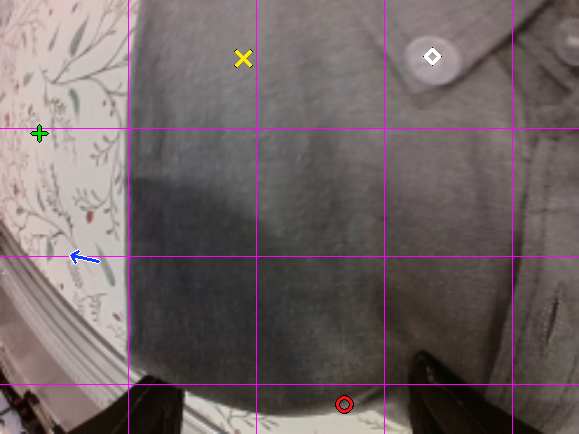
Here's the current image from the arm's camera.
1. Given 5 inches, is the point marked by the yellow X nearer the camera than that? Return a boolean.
true
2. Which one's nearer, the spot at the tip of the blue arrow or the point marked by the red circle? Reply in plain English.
Should be the point marked by the red circle.
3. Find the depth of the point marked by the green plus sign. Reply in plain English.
I'd say 7.3 inches.
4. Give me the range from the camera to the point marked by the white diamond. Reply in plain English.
3.0 inches, roughly.
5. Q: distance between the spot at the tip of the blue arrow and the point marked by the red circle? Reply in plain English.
That's roughly 8.3 inches.
